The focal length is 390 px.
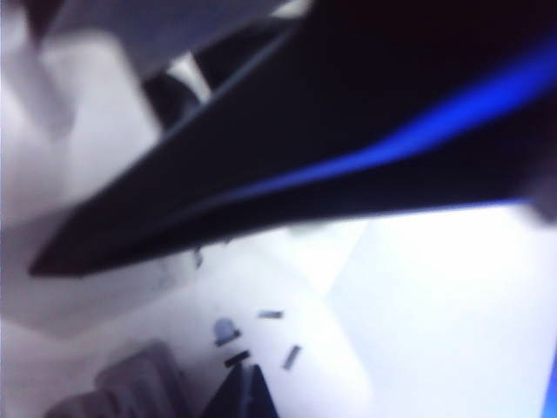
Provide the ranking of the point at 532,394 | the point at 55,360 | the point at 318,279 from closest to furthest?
the point at 55,360 < the point at 318,279 < the point at 532,394

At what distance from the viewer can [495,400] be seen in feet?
0.677

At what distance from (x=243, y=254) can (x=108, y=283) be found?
0.165 feet

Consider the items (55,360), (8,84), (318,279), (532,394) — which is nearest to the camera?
(8,84)

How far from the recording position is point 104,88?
64 mm

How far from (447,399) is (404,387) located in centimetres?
2.4

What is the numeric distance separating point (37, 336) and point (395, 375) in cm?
15.8

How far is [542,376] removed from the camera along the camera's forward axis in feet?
0.708

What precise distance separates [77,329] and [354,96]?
110 mm

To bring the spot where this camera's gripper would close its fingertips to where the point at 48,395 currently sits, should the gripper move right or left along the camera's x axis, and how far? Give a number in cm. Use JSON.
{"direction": "left", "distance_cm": 5.6}

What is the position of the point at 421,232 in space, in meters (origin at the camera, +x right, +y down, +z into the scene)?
(0.079, 0.013, 0.231)

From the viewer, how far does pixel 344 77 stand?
3.6cm

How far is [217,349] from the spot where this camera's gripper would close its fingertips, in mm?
31

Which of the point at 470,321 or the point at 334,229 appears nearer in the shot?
the point at 334,229

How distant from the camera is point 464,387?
20.5 centimetres

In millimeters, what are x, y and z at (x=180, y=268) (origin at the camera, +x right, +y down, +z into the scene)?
(-34, 19, 126)

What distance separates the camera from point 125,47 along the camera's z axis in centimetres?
7.2

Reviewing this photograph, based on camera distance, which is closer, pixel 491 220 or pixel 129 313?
pixel 129 313

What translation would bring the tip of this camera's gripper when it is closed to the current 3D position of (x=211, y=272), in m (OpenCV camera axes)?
(-0.016, -0.017, 0.037)

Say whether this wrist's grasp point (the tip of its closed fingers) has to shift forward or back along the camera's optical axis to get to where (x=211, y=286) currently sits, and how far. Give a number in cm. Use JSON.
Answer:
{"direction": "forward", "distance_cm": 3.5}

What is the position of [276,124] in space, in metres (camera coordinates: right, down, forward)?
(-0.001, -0.009, 0.042)

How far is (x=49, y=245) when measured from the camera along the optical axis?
63mm

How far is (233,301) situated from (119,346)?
1.41 inches

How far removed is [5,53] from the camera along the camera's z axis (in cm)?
5.8

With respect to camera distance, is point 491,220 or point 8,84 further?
point 491,220

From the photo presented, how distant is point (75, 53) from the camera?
0.213ft

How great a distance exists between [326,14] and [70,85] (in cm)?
4.6
